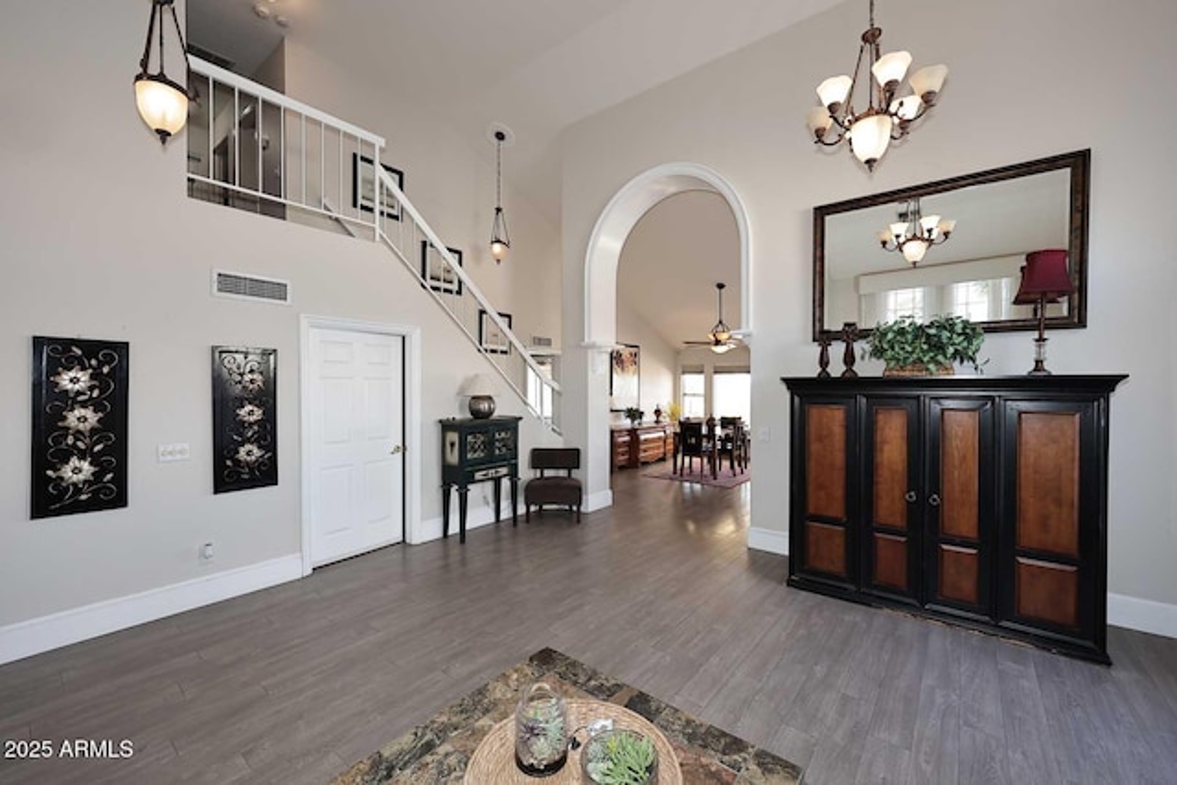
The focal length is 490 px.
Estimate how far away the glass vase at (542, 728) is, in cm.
137.5
